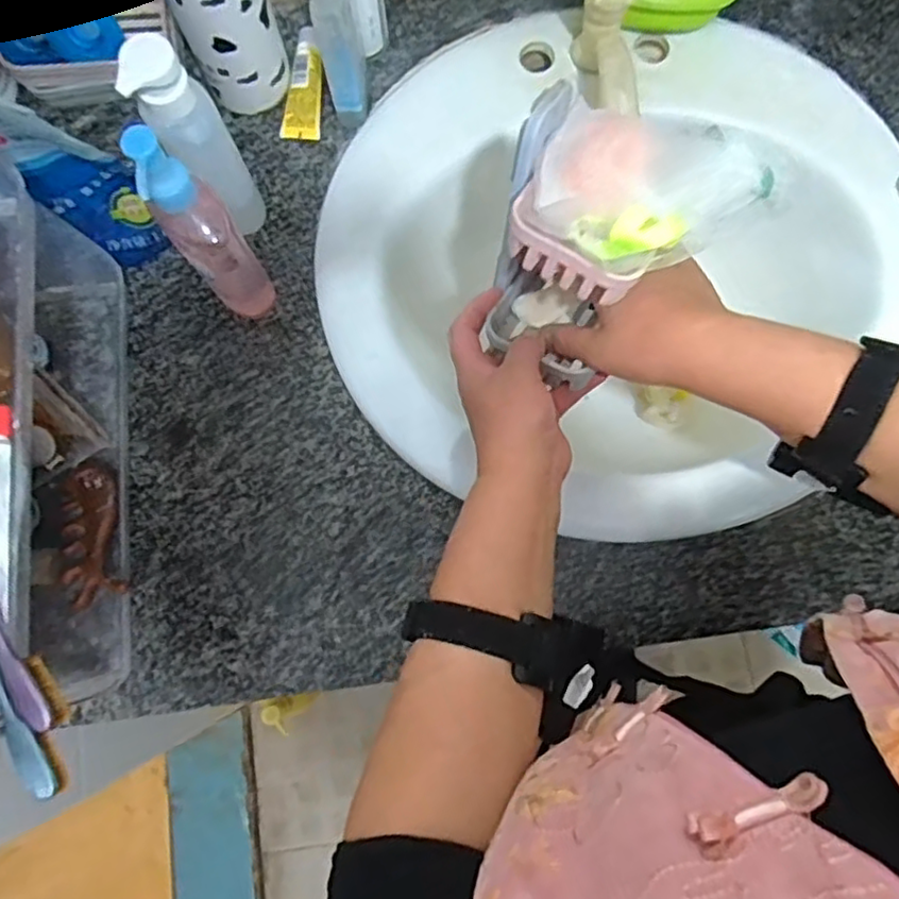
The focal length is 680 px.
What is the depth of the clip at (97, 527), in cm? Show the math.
Edge pixels: (79, 465), (92, 603)
Real size ≈ 10.1 cm
Size in the image = √((92 - 79)² + (603 - 465)²) = 139 px
Distance = focal length · real size / size in the image = 680 · 10.1 / 139 = 49.4 cm
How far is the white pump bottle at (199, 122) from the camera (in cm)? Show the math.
Edge pixels: (123, 43), (265, 220)
Real size ≈ 15.8 cm
Size in the image = √((265 - 123)² + (220 - 43)²) = 227 px
Distance = focal length · real size / size in the image = 680 · 15.8 / 227 = 47.3 cm
